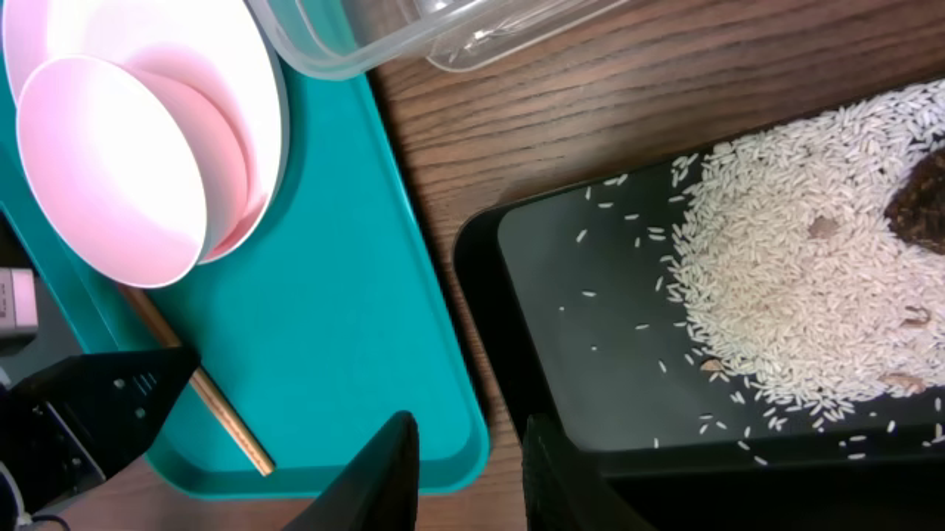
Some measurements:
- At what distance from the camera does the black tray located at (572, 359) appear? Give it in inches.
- 10.0 in
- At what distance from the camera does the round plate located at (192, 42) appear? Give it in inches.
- 10.0 in
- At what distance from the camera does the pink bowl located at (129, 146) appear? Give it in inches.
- 11.4 in
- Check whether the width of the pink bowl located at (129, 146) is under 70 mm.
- no
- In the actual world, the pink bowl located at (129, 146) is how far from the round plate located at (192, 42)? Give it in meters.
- 0.083 m
